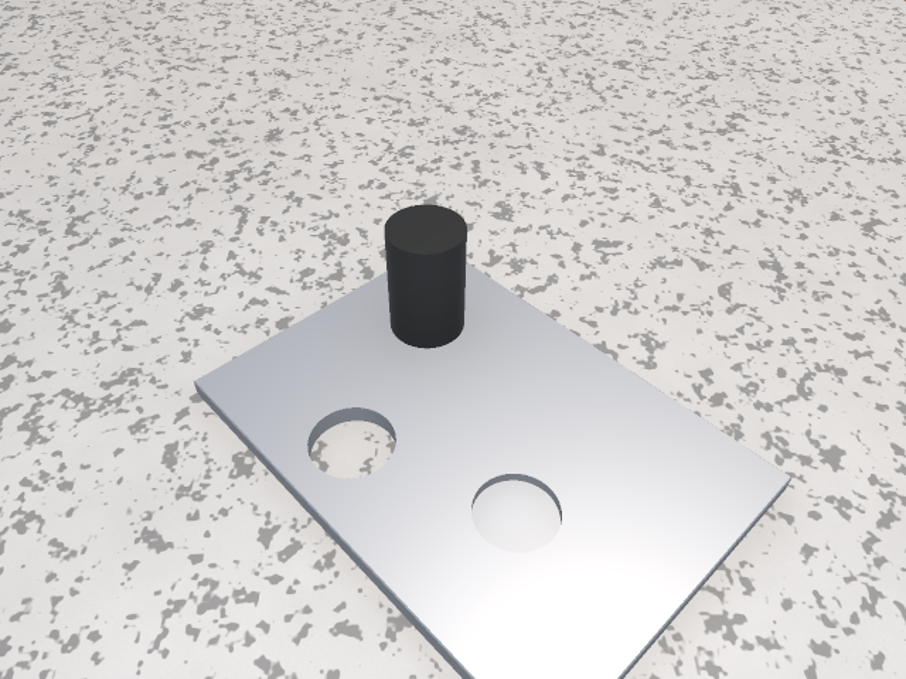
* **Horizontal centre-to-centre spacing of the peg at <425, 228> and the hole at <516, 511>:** 9.9 cm
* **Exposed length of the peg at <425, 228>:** 5.0 cm
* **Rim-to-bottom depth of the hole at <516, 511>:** 0.4 cm
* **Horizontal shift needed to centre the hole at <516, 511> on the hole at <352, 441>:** 6.6 cm
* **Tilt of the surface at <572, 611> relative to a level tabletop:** 0 degrees
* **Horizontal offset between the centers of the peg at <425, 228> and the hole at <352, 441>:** 7.0 cm
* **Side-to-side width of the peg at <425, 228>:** 3.2 cm
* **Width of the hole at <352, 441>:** 3.3 cm
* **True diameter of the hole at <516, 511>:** 3.1 cm
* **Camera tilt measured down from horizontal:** 45 degrees
